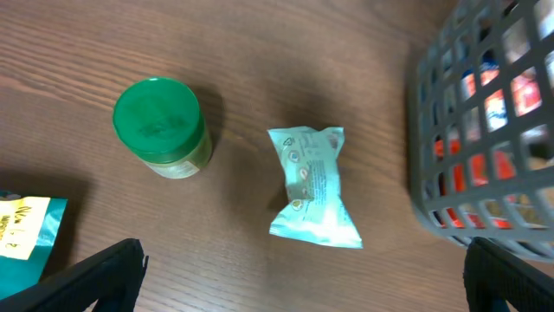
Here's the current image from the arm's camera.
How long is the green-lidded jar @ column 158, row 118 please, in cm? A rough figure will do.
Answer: 9
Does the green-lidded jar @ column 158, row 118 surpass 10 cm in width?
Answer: no
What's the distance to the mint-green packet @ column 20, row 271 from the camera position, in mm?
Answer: 212
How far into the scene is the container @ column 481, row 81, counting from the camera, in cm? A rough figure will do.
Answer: 20
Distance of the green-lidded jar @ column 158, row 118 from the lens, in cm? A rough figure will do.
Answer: 22
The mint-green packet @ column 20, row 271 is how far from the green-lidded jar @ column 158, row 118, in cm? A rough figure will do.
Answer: 16
